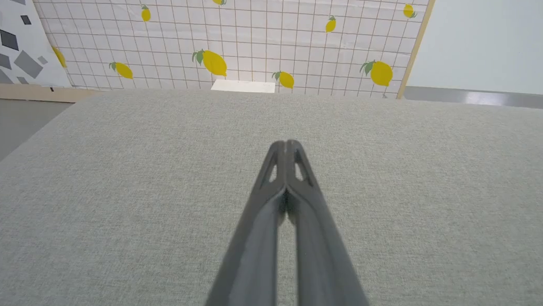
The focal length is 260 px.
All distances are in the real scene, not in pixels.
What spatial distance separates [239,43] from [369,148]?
2.197 feet

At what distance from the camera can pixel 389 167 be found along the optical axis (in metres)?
0.27

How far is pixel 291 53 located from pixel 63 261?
787 mm

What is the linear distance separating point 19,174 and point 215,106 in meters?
0.23

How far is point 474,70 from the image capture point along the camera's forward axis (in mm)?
1000

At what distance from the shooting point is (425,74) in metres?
1.02

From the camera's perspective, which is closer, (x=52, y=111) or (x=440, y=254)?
(x=440, y=254)

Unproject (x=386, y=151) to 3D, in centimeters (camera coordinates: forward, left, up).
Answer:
(28.6, -13.0, 0.2)

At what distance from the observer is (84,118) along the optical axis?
0.35 metres

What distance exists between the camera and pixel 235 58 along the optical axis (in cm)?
84.6

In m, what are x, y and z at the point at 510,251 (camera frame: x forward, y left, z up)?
(0.198, -0.191, -0.079)

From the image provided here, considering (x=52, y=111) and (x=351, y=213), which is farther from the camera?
(x=52, y=111)

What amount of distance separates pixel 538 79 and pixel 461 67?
37.7cm

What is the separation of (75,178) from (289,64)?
72.7 centimetres

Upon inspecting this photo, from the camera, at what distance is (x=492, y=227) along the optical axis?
214 millimetres

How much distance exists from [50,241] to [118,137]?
136mm

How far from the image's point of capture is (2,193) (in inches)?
9.73

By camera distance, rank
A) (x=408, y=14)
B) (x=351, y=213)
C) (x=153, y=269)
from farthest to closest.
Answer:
(x=408, y=14) > (x=351, y=213) > (x=153, y=269)

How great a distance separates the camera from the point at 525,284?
0.591ft

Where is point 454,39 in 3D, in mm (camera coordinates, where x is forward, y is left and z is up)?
(922, -709, 437)

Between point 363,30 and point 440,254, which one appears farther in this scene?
point 363,30

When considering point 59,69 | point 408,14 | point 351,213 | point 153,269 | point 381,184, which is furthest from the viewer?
point 59,69

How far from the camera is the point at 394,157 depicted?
0.28m
